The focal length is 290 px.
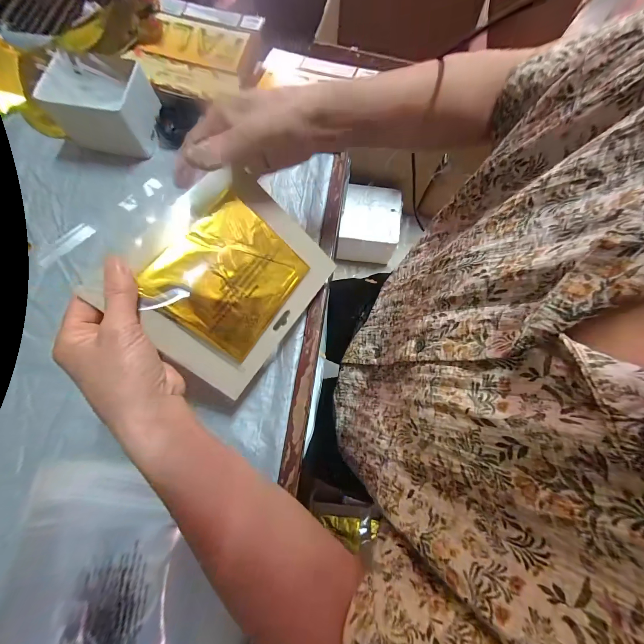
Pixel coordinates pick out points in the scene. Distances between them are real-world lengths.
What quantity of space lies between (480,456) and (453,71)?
0.35m

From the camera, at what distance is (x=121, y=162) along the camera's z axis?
0.45 meters

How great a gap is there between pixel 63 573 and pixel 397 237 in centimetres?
107.2

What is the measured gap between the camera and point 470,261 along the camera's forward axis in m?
0.25

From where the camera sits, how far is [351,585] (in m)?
0.22

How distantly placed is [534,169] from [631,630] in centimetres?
30.1

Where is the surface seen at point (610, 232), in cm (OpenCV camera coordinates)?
(14.8, -4.6, 14.8)

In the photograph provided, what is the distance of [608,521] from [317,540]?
0.19 m

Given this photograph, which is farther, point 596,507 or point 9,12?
point 9,12

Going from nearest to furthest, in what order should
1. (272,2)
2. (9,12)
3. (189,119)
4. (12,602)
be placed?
(12,602) → (189,119) → (9,12) → (272,2)

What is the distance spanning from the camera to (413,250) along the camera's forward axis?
396 mm

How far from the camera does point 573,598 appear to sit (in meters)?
0.13

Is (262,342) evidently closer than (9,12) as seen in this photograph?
Yes

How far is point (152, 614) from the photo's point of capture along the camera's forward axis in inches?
11.23

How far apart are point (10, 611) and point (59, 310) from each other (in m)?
0.33

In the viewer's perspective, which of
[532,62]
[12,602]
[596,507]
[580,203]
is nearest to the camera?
[596,507]

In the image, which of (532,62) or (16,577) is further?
(16,577)

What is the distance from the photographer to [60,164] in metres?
0.45

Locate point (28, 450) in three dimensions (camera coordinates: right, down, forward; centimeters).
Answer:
(-34.5, 15.1, 33.6)

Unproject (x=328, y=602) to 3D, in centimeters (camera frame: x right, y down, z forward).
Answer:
(0.5, 20.1, 20.6)

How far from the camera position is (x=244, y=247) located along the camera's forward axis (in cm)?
29.6

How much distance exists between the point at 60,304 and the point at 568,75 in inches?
23.94

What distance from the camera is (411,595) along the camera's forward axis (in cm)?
18.7
